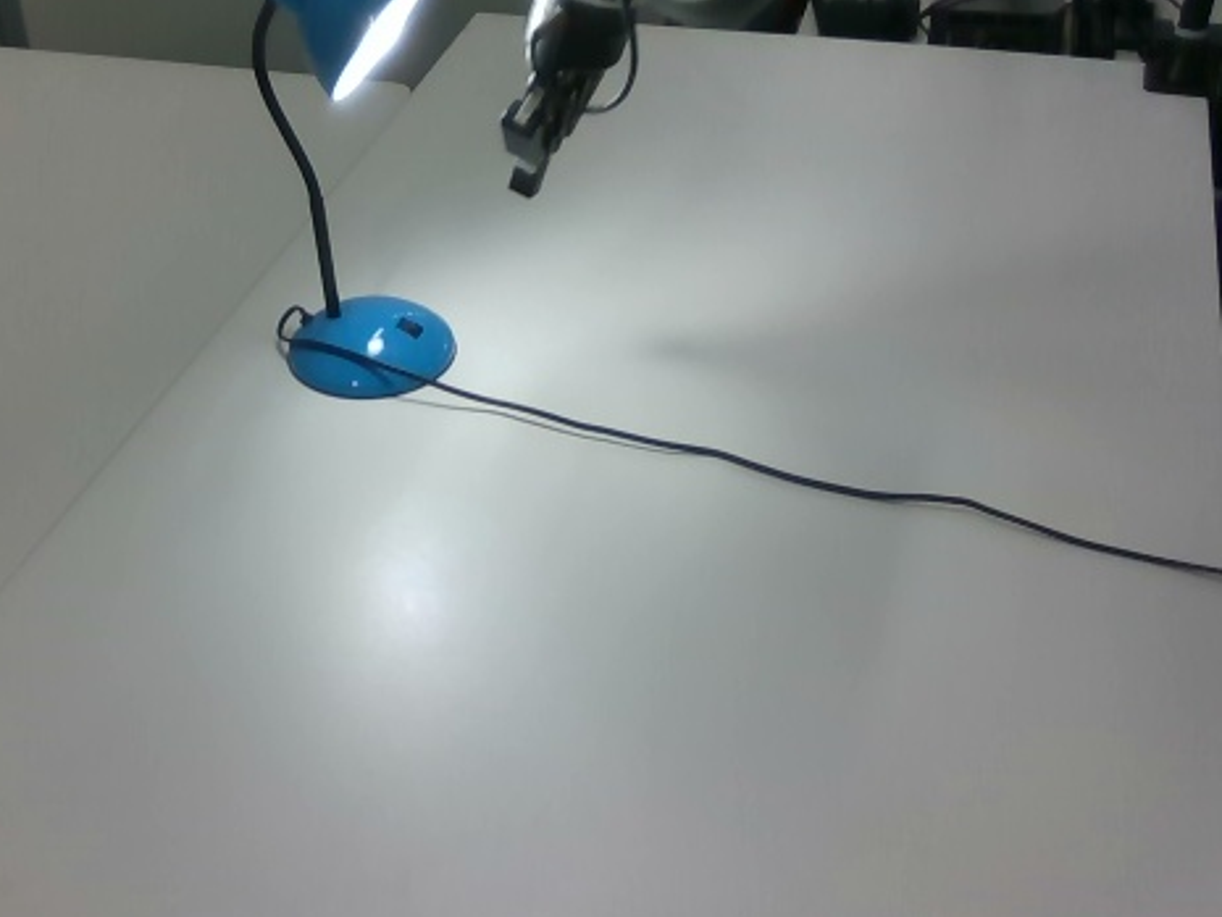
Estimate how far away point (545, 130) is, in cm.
118.6
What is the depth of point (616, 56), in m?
1.134
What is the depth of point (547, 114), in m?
1.162
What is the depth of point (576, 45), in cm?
111.4
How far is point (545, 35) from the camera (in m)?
1.120
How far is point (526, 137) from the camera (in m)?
1.146
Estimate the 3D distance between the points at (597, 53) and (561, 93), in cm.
4.6
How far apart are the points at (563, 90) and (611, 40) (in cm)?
5.6
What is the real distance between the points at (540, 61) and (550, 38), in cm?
2.0
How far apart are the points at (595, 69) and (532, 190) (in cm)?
12.9
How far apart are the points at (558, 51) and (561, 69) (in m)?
0.014
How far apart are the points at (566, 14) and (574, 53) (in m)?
0.028
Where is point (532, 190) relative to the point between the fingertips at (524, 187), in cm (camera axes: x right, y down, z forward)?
0.5, 0.4, -1.2
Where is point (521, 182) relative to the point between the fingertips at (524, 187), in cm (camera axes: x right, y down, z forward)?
-0.3, -0.1, -1.7
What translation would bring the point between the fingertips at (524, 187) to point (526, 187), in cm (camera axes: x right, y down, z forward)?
0.0, 0.3, -1.9
